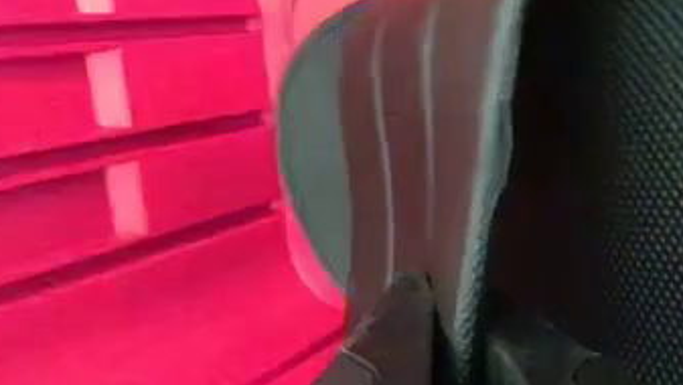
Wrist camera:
**Question:** The black slide at <461, 294> and point <61, 240>: which of them is farther from the lens?
**Answer:** point <61, 240>

**Question:** Point <197, 290> or point <39, 373>: which one is farther away from the camera?
**Answer:** point <197, 290>

**Question:** How far does the camera sit from point <412, 120>?
**Answer:** 4.7 in

**Question:** what is distance of point <639, 270> to the camera
**Answer:** 4.8 in

**Question:** Distance from point <197, 290> to the black slide at <461, 294>?
**Answer:** 4.7 in

**Question:** Could you estimate how far point <554, 363> is from the camera?
**Answer:** 2.8 in

**Question:** What is the Euclidean distance between point <481, 240> and point <554, 363>?
**Answer:** 0.8 in

**Question:** How far off is point <412, 120> from point <61, 240>?
**Answer:** 3.9 in

